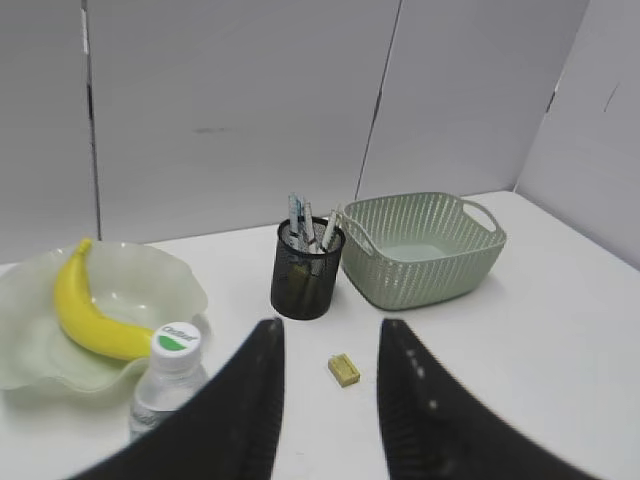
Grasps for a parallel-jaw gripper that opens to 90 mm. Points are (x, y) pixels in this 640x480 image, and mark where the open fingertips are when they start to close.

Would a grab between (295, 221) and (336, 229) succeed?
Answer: No

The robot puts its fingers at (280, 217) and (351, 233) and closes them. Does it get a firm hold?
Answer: Yes

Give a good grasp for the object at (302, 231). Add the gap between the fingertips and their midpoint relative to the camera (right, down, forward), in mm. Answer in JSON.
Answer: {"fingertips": [[272, 238], [347, 250]], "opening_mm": 90, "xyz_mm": [-12, 27, 582]}

